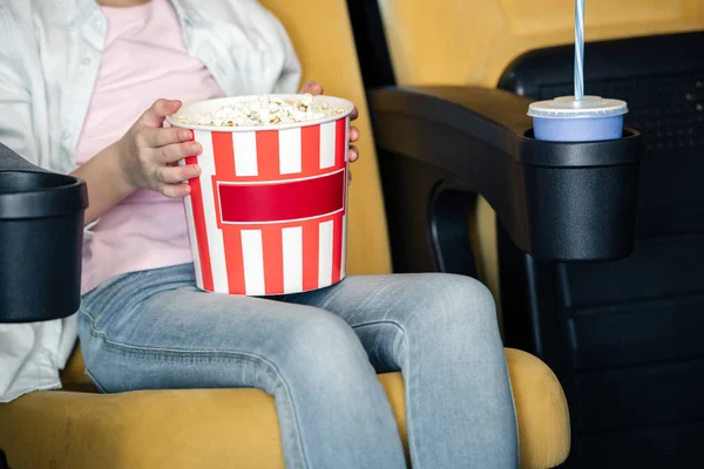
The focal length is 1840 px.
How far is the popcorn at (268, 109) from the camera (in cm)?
176.4
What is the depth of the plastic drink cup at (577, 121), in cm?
170.7
